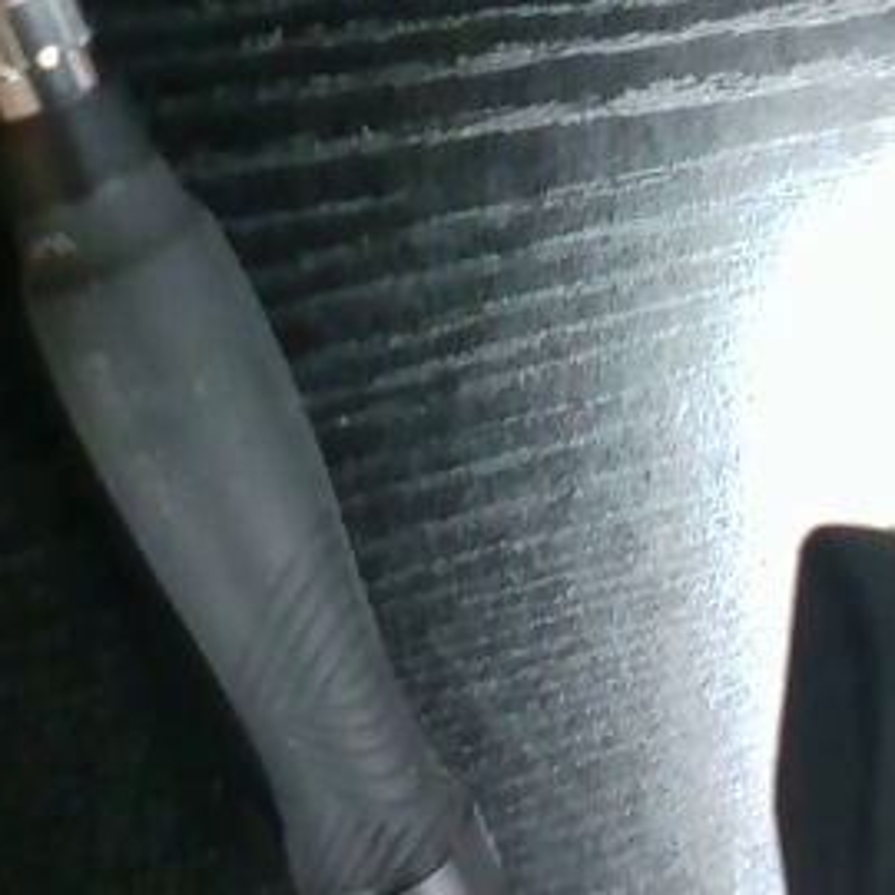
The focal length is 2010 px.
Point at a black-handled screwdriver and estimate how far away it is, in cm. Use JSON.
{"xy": [174, 432], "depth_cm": 19.2}
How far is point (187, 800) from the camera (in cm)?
21.8
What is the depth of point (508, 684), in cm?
22.7
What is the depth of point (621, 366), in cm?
22.4
